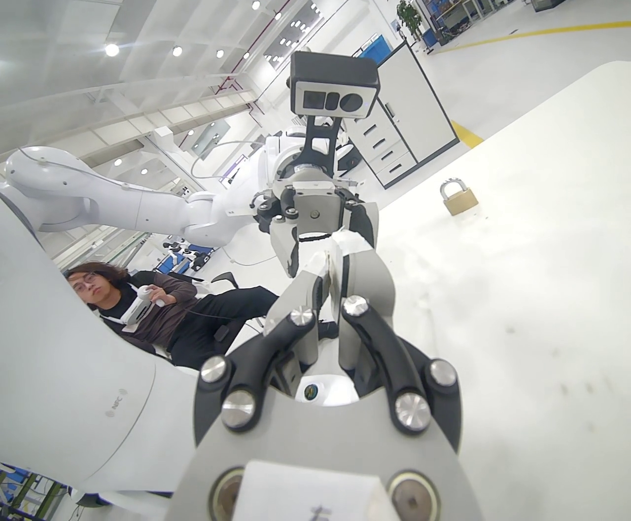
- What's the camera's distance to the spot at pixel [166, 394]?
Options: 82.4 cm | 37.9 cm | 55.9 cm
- 37.9 cm
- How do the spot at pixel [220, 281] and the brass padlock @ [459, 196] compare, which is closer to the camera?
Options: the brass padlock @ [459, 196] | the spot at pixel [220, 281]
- the brass padlock @ [459, 196]
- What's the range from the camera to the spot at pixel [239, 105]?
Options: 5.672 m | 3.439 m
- 5.672 m
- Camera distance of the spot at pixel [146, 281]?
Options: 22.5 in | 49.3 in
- 49.3 in
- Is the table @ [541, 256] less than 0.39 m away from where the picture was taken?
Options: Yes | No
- Yes
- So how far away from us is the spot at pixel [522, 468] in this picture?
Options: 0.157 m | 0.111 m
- 0.157 m
